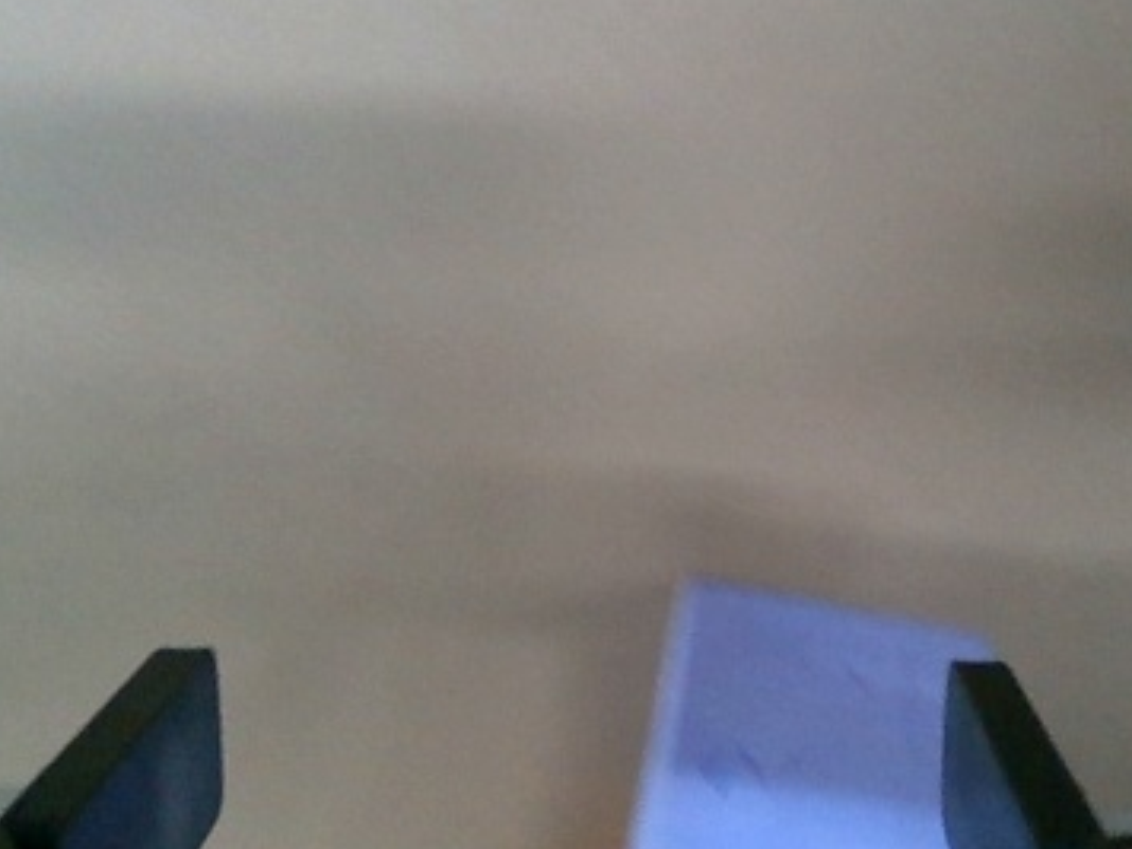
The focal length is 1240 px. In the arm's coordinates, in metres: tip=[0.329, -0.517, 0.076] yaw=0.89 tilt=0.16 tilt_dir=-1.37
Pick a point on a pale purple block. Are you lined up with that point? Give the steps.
Pale purple block: at (796, 799)
Where the gripper would land: (651, 481)
Gap right in the picture ≈ 0.029 m
Gap up in the picture ≈ -0.032 m
Picture right, in the arm's axes = (cos(yaw), sin(yaw)) = (cos(0.89), sin(0.89)) = (0.629, 0.777)
Picture up, in the arm's axes = (-sin(yaw), cos(yaw)) = (-0.777, 0.629)
Move = gap right * picture right + gap up * picture up = 0.029 * (0.629, 0.777) + (-0.032) * (-0.777, 0.629) = (0.043, 0.002) m
Target = tip + move = (0.329, -0.517) + (0.043, 0.002) = (0.372, -0.515) m
Distance to move = sqrt(0.043^2 + 0.002^2) = 0.043 m
Lined up (within 0.02 m)? 0.043 >= 0.02, so no
